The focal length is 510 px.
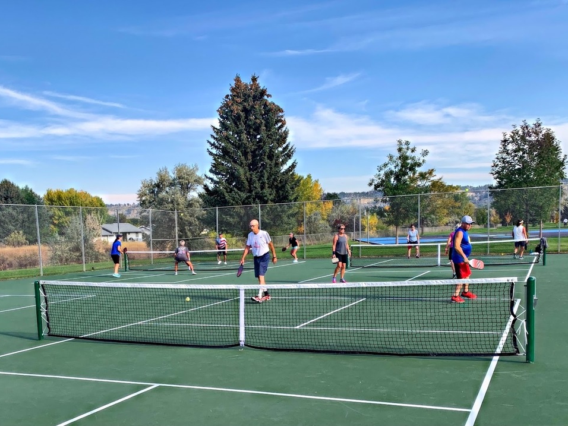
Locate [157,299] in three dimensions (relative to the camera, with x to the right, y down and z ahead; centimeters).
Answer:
(-324, 221, 1311)

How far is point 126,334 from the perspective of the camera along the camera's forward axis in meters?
9.11

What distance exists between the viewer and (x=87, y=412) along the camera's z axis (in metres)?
5.35

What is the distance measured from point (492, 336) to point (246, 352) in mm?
3863

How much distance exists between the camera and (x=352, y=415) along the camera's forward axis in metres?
5.05

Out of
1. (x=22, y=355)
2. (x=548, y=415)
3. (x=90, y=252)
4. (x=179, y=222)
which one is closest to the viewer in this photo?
(x=548, y=415)

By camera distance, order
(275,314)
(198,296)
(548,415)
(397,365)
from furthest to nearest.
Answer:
1. (198,296)
2. (275,314)
3. (397,365)
4. (548,415)

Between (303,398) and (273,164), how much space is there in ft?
114

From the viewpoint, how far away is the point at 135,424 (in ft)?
16.4

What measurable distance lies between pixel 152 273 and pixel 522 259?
15778 mm

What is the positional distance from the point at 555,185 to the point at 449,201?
571cm

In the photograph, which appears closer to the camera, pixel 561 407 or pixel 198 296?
pixel 561 407

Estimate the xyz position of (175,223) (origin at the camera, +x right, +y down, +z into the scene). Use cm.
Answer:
(-684, 67, 3241)

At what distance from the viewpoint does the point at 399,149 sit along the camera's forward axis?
102 feet

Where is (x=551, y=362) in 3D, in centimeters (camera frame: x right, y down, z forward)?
(345, 193, 667)

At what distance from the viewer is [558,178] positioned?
27.6 meters

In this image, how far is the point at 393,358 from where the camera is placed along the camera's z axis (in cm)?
704

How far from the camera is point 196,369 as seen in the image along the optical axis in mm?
6799

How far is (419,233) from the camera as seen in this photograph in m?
27.0

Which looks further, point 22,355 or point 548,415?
point 22,355

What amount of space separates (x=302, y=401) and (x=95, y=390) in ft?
8.16

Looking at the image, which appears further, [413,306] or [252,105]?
[252,105]

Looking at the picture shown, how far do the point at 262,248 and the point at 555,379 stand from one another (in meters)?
6.95
